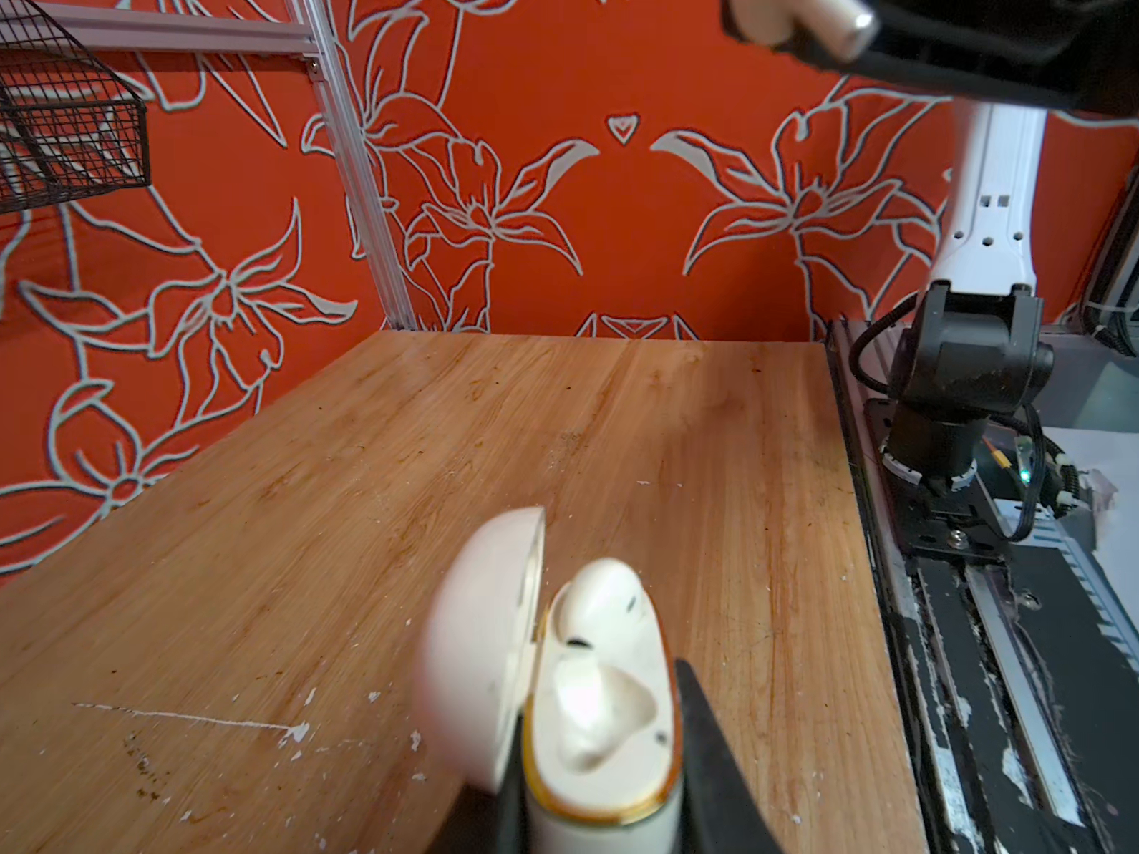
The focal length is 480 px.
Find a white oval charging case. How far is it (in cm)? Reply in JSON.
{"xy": [594, 690], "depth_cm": 6.9}
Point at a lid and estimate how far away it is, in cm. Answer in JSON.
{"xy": [475, 666], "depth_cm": 6.6}
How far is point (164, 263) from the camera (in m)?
0.542
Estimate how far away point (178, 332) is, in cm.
56.1
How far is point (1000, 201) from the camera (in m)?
0.336
